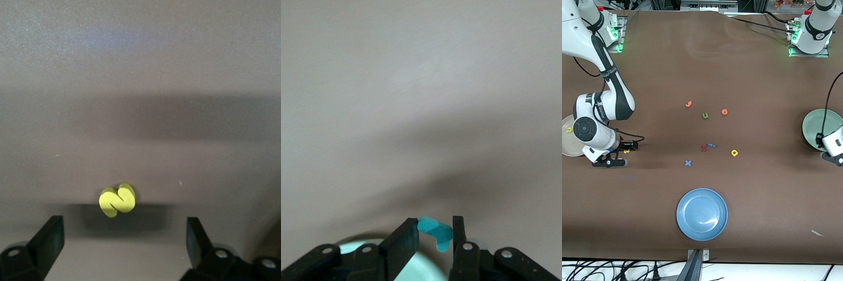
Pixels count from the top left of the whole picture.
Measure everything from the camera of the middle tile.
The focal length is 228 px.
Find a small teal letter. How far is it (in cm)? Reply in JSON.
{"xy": [434, 229], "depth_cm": 14.8}
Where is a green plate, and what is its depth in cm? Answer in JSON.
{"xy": [415, 270], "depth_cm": 27.5}
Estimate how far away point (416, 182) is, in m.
0.262
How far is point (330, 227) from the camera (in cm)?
27.0
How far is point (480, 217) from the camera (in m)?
0.273
